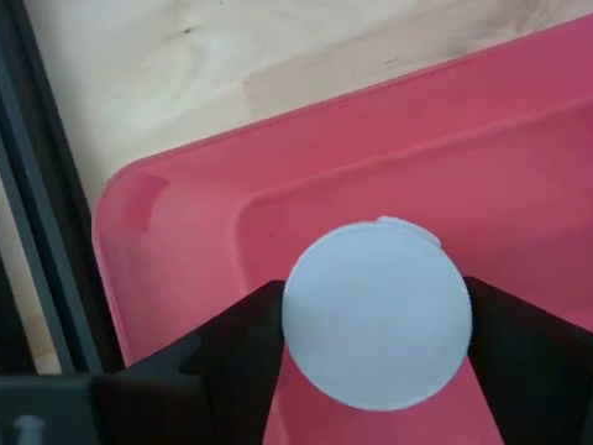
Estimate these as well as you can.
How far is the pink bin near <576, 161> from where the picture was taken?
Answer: About 14.1 cm.
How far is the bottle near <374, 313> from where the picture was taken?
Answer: About 9.2 cm.
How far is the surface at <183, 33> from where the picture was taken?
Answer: About 18.2 cm.
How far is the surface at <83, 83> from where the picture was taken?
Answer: About 19.8 cm.
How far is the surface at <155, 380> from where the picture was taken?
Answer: About 5.8 cm.
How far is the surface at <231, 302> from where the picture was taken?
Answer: About 17.2 cm.
